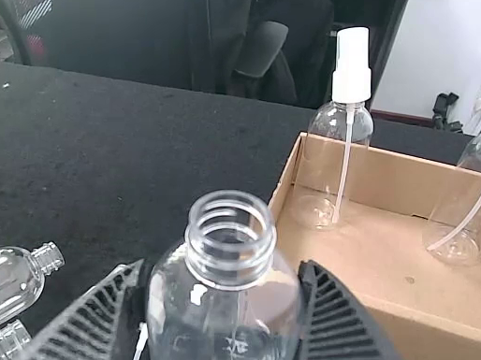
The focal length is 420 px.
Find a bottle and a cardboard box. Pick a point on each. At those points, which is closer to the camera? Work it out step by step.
Bottle: pixel (225, 306), depth ≈ 10.5 cm
Cardboard box: pixel (435, 307), depth ≈ 27.5 cm
Comparison: 10.5 < 27.5
Closer to the camera: bottle
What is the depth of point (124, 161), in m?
0.367
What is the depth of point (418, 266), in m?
0.299
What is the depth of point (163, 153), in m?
0.375
